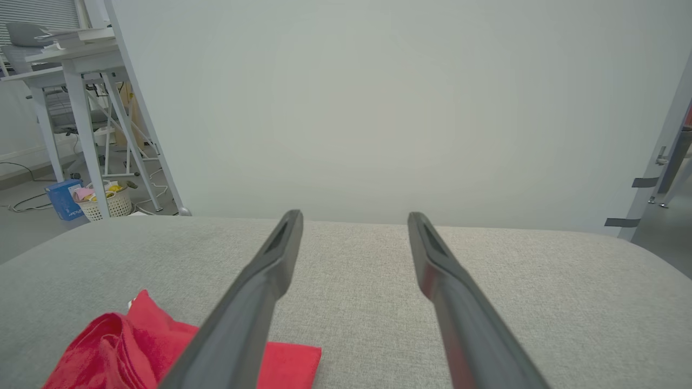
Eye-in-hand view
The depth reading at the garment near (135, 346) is 20.7 cm.
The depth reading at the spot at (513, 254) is 36.0 cm.
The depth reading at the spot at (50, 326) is 28.8 cm.
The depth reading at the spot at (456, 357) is 6.3 cm.
